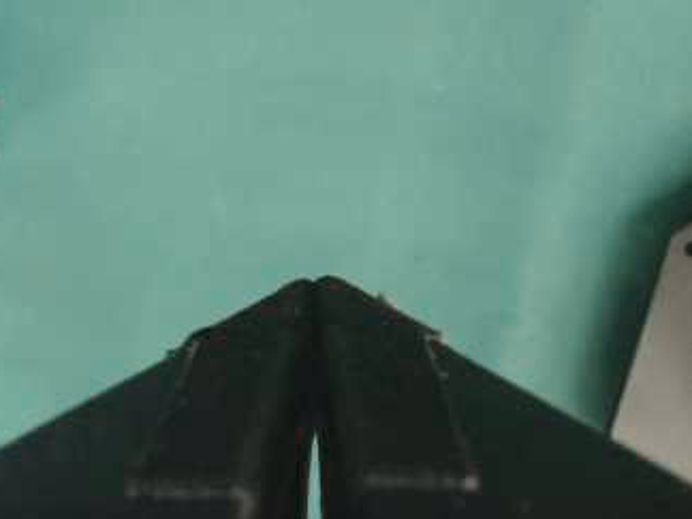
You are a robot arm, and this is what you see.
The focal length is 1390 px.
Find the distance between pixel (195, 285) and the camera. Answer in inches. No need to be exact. about 17 inches
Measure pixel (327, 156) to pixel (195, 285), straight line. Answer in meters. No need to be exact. about 0.06 meters
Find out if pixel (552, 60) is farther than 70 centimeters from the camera no
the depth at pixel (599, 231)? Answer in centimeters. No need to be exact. about 41 centimeters
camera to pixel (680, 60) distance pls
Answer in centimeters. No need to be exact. about 39 centimeters
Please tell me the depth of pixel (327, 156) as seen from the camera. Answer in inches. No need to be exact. about 16 inches
